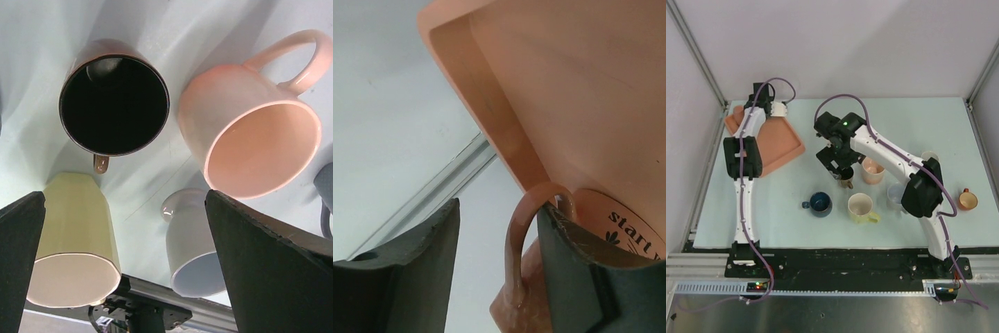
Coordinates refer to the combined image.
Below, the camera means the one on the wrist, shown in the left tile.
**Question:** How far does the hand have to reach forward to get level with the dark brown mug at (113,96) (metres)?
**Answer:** 0.116 m

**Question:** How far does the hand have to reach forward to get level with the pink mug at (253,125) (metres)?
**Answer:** 0.116 m

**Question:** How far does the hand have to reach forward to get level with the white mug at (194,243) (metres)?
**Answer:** 0.030 m

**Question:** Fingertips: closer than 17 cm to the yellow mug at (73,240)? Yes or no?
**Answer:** Yes

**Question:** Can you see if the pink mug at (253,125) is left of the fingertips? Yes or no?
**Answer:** No

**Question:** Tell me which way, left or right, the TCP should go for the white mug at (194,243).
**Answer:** Right

